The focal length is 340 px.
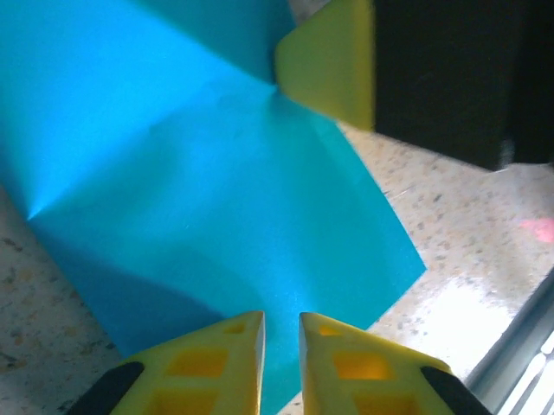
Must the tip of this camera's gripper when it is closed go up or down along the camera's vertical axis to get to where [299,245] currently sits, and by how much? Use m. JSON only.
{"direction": "up", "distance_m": 0.021}

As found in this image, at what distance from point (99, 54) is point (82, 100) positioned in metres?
0.013

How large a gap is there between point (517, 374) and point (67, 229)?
0.254 m

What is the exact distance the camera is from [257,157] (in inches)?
4.19

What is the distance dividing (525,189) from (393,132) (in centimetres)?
17.3

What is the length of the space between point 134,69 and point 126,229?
0.041 meters

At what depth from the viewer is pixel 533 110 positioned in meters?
0.079

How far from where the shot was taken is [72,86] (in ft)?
0.258

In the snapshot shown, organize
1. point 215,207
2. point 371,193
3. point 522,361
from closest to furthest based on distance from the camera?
point 215,207 → point 371,193 → point 522,361

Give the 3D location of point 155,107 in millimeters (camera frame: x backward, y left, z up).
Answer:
(-89, 32, 26)

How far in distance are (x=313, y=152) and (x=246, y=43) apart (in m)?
0.041

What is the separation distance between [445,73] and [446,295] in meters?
0.122

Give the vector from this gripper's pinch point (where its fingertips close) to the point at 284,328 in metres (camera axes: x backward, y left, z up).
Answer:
(-0.020, -0.001, -0.007)

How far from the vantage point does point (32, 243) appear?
0.077m

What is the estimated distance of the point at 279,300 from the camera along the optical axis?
11.2 centimetres

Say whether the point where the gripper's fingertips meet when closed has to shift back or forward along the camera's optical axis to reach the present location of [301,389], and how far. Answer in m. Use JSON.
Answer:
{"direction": "forward", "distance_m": 0.024}

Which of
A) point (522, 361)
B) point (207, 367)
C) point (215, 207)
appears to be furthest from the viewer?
point (522, 361)

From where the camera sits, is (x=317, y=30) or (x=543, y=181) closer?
(x=317, y=30)

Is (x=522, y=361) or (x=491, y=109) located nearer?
(x=491, y=109)

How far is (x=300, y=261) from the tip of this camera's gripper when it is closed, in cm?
2.9

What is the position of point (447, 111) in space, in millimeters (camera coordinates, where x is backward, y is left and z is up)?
(-79, -41, 23)

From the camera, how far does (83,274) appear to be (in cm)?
8.2

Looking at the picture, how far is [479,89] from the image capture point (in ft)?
0.247

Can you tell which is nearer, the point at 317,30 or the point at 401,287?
the point at 317,30

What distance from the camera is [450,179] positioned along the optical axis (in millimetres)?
164

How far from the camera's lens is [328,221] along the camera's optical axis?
123mm

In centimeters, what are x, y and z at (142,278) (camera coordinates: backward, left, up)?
(-8.9, 3.6, -1.9)
